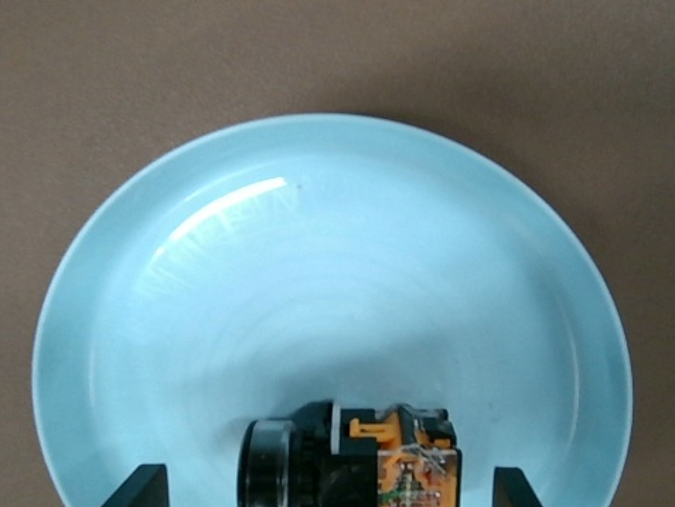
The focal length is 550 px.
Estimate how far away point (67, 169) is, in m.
0.173
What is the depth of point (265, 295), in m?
0.177
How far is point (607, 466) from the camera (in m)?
0.170
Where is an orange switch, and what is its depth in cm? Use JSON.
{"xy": [375, 489], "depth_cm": 16.1}
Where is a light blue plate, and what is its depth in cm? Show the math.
Position in the image: (333, 269)
Edge pixels: (33, 368), (630, 368)
Apparent size = 630 - 33 = 597 px
Actual size ≈ 18.0 cm
Distance = focal length · actual size / apparent size = 550 · 18.0 / 597 = 16.6 cm
